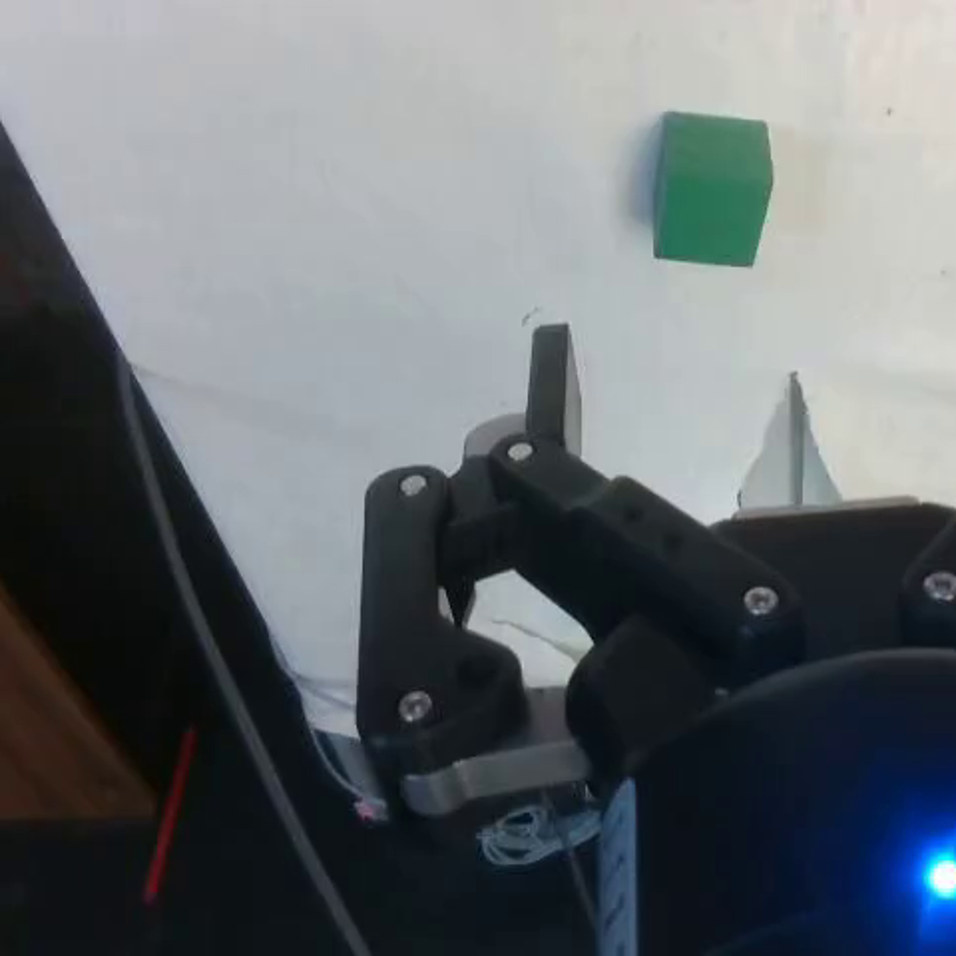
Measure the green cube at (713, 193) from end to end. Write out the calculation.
Physical size ≈ 6.8 cm
Edge pixels: (706, 261), (721, 116)
Size in pixels = √((721 − 706)² + (261 − 116)²) = 146 px
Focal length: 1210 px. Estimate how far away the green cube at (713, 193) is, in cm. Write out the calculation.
Depth = focal length × physical size / size in pixels = 1210 × 6.8 / 146 = 56.4 cm
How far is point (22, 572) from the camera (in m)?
1.021
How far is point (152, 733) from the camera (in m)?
1.139
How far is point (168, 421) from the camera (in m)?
0.722
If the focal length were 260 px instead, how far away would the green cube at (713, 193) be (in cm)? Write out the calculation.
Depth = focal length × physical size / size in pixels = 260 × 6.8 / 146 = 12.1 cm
